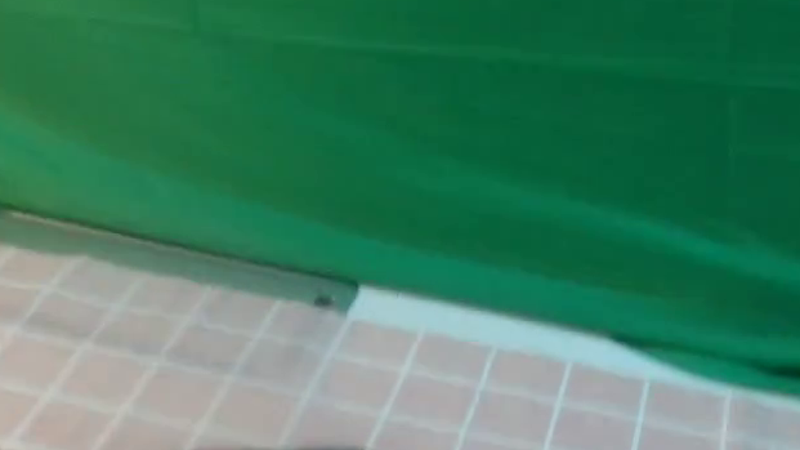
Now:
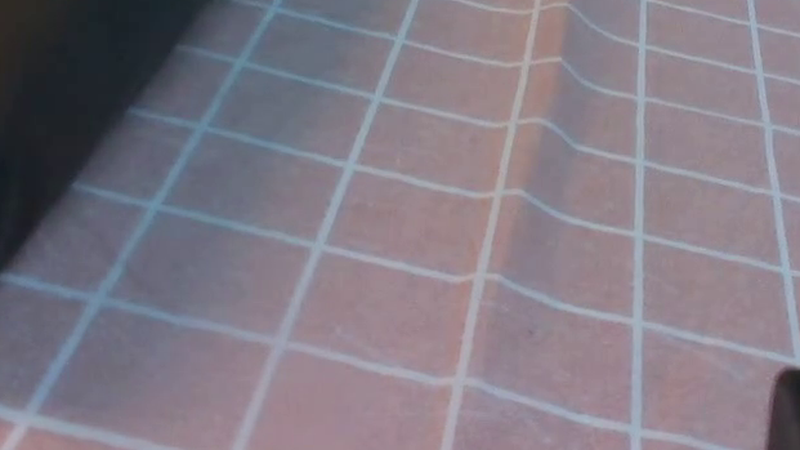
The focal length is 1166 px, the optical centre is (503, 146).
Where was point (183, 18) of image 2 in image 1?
out of view
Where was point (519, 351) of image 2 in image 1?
out of view
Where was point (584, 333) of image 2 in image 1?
out of view
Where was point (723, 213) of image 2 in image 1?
out of view
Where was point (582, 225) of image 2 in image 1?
out of view
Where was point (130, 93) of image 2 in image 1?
out of view
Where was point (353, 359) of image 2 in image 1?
out of view
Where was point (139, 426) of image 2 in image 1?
out of view
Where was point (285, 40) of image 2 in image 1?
out of view
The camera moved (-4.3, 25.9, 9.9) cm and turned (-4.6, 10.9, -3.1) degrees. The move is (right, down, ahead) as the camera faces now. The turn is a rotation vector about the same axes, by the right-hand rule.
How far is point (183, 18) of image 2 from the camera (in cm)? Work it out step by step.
Same point in image 1: out of view, so can't triangulate
Depth by eye ≈ 37.9 cm
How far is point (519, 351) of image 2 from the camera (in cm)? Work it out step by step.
Same point in image 1: out of view, so can't triangulate
Depth by eye ≈ 31.2 cm
